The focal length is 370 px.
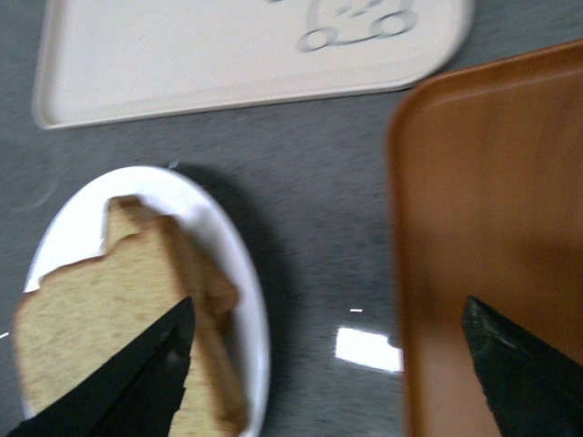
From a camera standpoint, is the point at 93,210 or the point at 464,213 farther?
the point at 93,210

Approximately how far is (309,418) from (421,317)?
0.275ft

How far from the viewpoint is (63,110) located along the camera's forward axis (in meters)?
0.346

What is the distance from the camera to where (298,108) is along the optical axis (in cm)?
21.7

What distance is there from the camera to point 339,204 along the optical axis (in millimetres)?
198

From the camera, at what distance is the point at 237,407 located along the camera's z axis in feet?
0.549

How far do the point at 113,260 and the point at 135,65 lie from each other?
0.182 metres

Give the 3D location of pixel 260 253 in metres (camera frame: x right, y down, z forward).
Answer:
(-0.019, 0.021, 0.220)

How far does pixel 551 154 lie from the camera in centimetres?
14.8

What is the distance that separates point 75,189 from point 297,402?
10.56 inches

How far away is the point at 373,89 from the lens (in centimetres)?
18.7

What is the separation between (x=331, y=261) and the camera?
0.196m

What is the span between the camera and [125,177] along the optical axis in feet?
0.804

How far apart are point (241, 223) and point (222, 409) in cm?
10.7

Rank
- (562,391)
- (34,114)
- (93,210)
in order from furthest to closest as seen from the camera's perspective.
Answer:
(34,114) > (93,210) > (562,391)

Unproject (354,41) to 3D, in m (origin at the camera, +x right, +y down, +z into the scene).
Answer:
(0.035, -0.097, 0.200)

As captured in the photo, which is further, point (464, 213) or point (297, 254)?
point (297, 254)

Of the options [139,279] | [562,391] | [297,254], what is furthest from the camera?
[297,254]

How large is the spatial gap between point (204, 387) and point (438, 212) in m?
0.133

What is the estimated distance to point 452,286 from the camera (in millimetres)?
162

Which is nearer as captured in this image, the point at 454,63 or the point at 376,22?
the point at 454,63

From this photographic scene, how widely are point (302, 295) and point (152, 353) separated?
0.132 metres

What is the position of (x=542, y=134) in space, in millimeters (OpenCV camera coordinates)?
(104, -35, 151)
